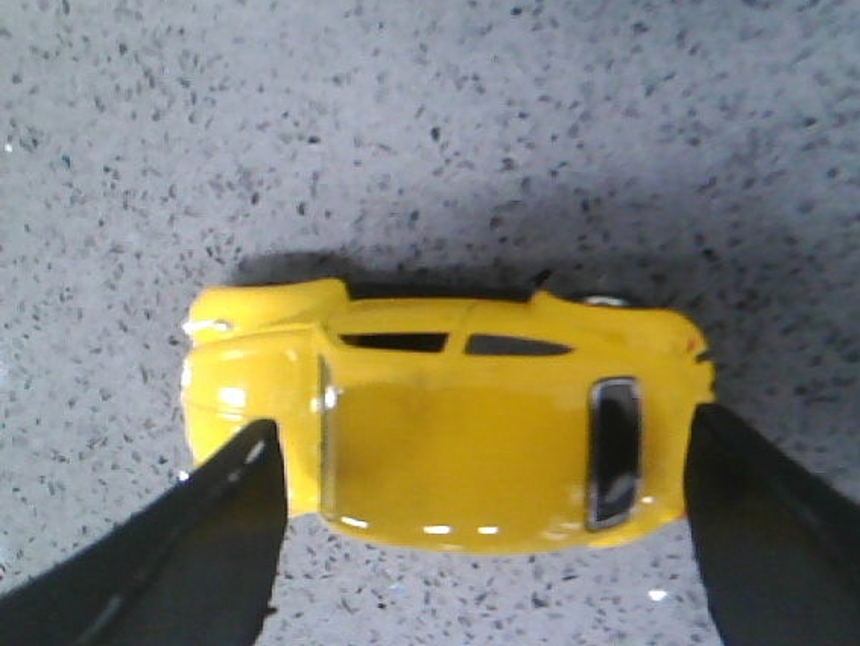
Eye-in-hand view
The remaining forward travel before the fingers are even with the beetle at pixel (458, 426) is one centimetre.
